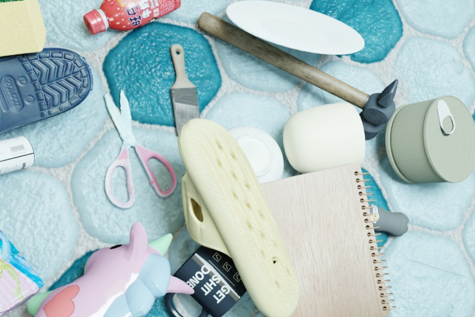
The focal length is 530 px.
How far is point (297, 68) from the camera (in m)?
0.765
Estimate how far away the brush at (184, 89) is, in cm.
76.7
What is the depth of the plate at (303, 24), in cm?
78.2
